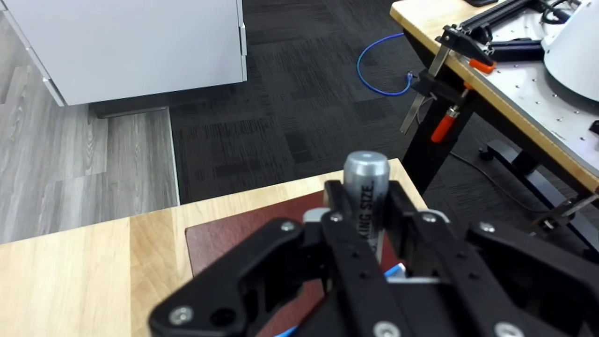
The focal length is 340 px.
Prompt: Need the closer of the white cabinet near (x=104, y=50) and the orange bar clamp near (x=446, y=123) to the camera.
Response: the orange bar clamp

